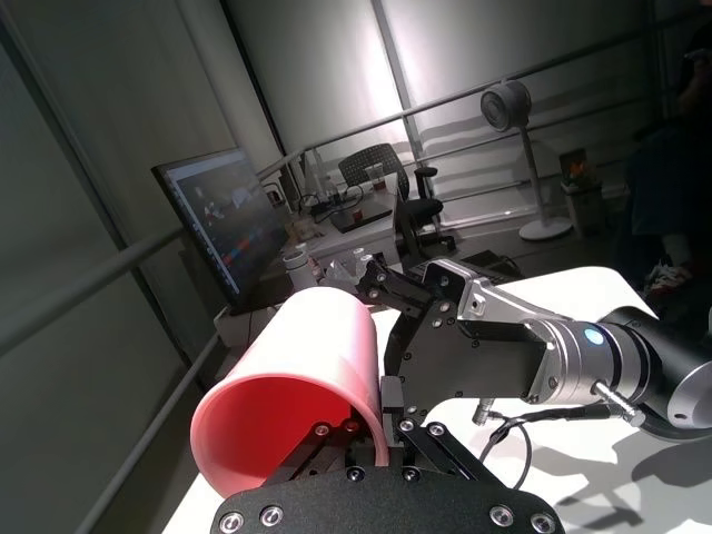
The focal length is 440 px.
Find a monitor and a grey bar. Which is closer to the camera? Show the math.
Monitor: at (218, 199), depth: about 119.1 cm
Grey bar: at (48, 308), depth: about 76.7 cm
Comparison: 76.7 < 119.1
Closer: grey bar
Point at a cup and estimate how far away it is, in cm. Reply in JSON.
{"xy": [307, 372], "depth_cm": 13.0}
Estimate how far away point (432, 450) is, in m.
0.128
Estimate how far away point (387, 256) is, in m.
1.611
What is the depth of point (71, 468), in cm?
95.3
